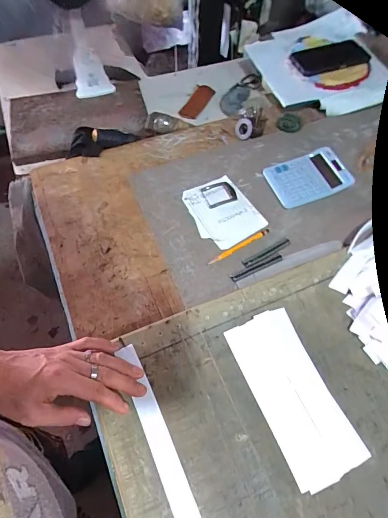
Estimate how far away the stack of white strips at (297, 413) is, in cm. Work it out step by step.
Opposite edges: (252, 318), (339, 480)
Real size across the line of sight ≈ 22.5 cm
Size in the image = √((339 − 252)² + (480 − 318)²) = 184 px
Focal length ≈ 340 px
Depth = focal length × real size / size in the image = 340 × 22.5 / 184 = 41.6 cm
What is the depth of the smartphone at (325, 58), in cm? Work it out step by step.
Opposite edges: (294, 66), (364, 49)
Real size across the line of sight ≈ 15.8 cm
Size in the image = √((364 − 294)² + (66 − 49)²) = 72 px
Depth = focal length × real size / size in the image = 340 × 15.8 / 72 = 74.6 cm
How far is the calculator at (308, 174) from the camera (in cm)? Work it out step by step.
Opposite edges: (272, 191), (344, 165)
Real size across the line of sight ≈ 13.7 cm
Size in the image = √((344 − 272)² + (191 − 165)²) = 77 px
Depth = focal length × real size / size in the image = 340 × 13.7 / 77 = 60.5 cm
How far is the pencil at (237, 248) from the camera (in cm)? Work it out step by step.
Opposite edges: (208, 264), (269, 229)
Real size across the line of sight ≈ 11.2 cm
Size in the image = √((269 − 208)² + (264 − 229)²) = 70 px
Depth = focal length × real size / size in the image = 340 × 11.2 / 70 = 54.4 cm
